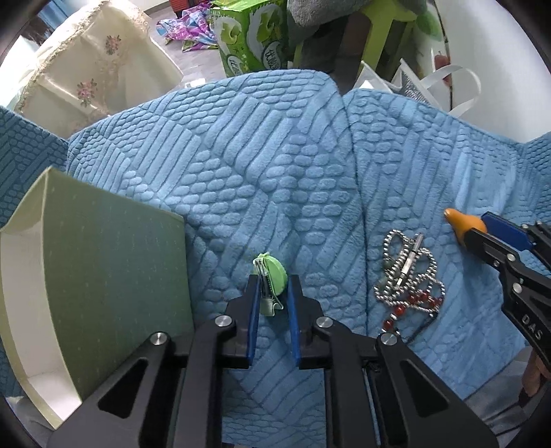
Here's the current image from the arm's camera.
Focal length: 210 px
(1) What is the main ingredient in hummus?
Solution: Chickpeas
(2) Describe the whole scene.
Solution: A blue quilted cover fills most of the view, with a dark gripper reaching in from the bottom and another dark gripper at the right edge holding something orange. An open box, green outside and pale inside, sits on the left, and a silvery chain with reddish beads lies on the right. Assorted bags and other items are beyond the cover at the top.
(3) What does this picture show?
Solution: A robot gripper's dark jaws reach over a quilted blue cover with a small green and white item, some beaded jewellery and an open box on it.
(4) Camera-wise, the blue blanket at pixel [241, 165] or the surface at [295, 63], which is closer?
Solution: The blue blanket at pixel [241, 165].
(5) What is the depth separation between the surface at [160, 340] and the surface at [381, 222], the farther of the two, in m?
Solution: Roughly 0.073 meters.
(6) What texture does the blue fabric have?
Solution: It has a quilted texture with raised, stitched ridges.
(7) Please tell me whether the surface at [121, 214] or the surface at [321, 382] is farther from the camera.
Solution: The surface at [321, 382].
